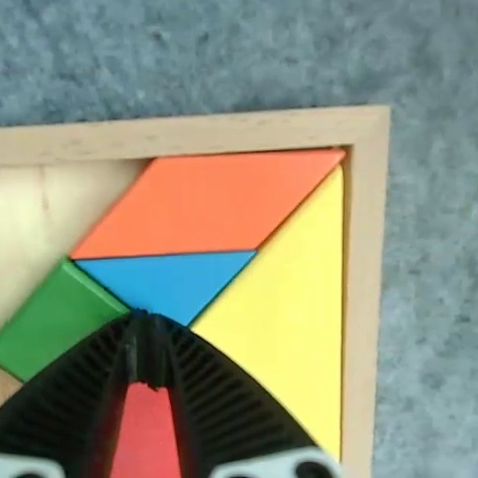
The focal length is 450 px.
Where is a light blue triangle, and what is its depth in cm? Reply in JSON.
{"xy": [167, 282], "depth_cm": 12.0}
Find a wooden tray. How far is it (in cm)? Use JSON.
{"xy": [148, 130], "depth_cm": 11.0}
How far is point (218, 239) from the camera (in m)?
0.119
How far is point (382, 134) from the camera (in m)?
0.115
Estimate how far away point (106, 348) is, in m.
0.106
